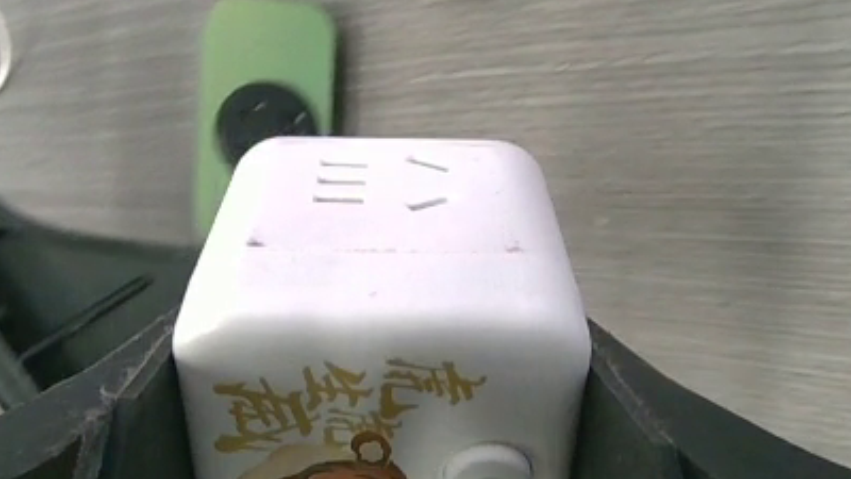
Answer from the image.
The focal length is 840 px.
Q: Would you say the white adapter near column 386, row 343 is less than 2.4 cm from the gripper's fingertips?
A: no
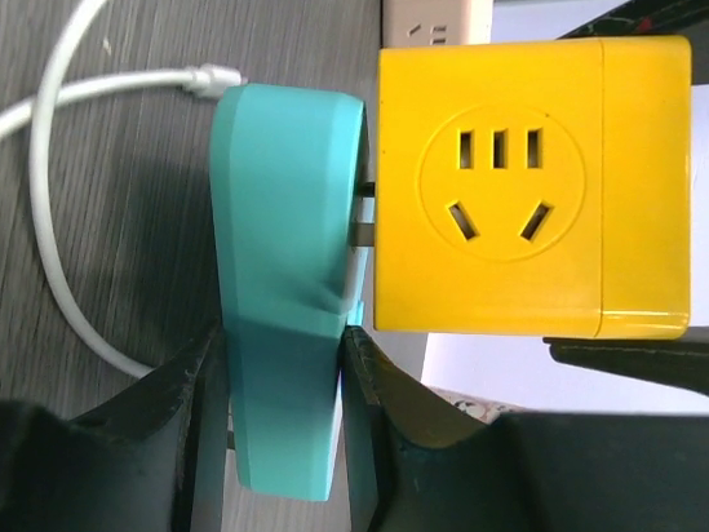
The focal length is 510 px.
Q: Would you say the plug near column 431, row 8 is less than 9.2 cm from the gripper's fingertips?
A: no
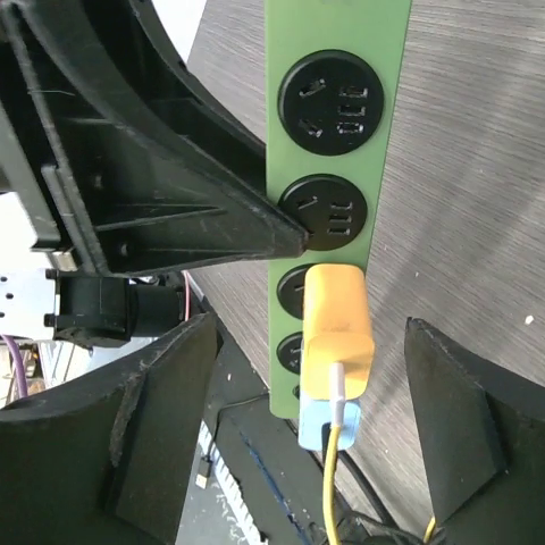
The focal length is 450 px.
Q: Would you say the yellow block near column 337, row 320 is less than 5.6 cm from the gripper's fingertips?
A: yes
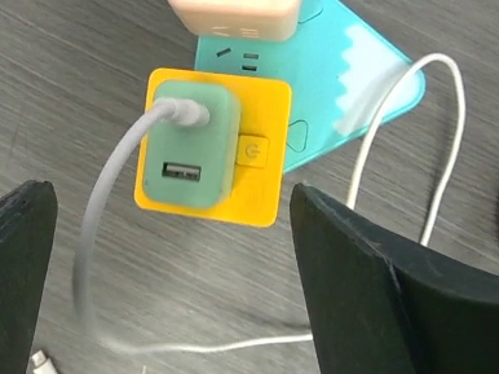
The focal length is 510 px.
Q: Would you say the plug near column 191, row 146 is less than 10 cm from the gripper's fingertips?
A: yes
